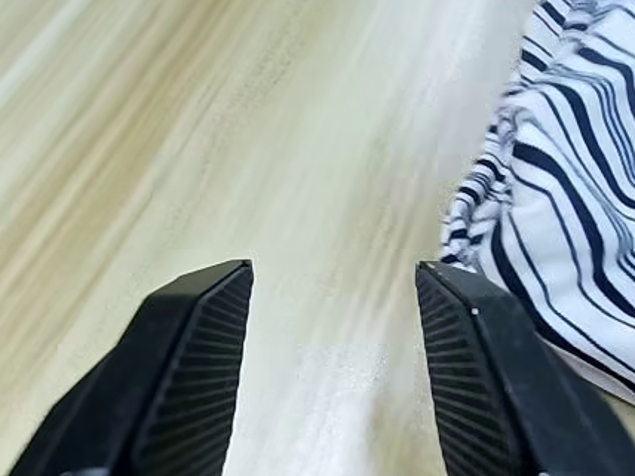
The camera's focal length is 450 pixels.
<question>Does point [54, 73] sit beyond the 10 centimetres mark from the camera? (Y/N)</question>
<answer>Y</answer>
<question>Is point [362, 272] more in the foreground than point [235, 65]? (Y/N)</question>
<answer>Y</answer>
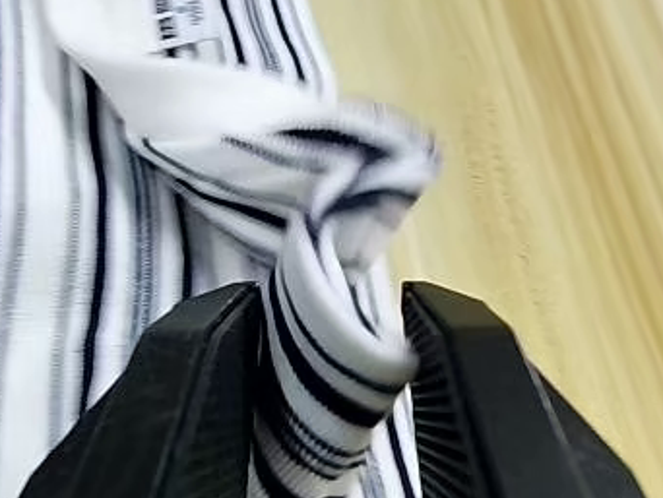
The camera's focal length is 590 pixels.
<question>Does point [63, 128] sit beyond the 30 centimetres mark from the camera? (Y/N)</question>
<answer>N</answer>
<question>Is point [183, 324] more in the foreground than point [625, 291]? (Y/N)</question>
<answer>Y</answer>
